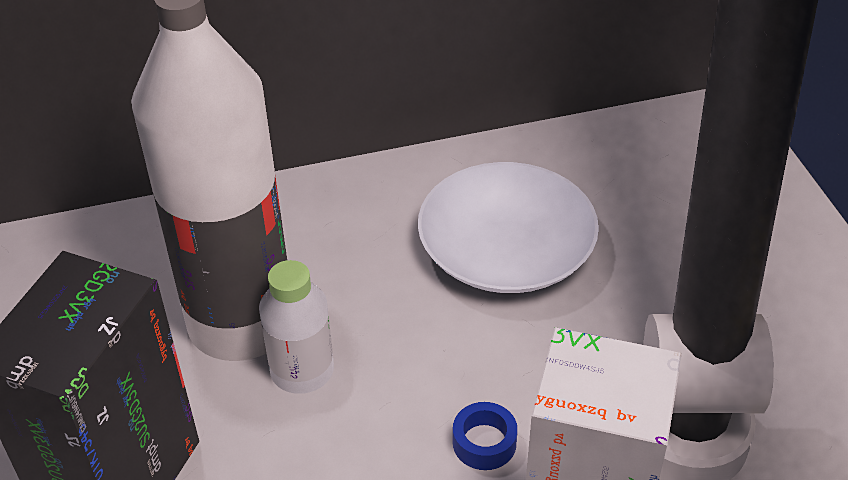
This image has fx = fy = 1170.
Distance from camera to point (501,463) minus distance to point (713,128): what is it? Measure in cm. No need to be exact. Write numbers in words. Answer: Seventeen centimetres
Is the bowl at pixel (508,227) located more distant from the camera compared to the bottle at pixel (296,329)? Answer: Yes
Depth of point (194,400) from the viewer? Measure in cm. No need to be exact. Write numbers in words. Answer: Ninety centimetres
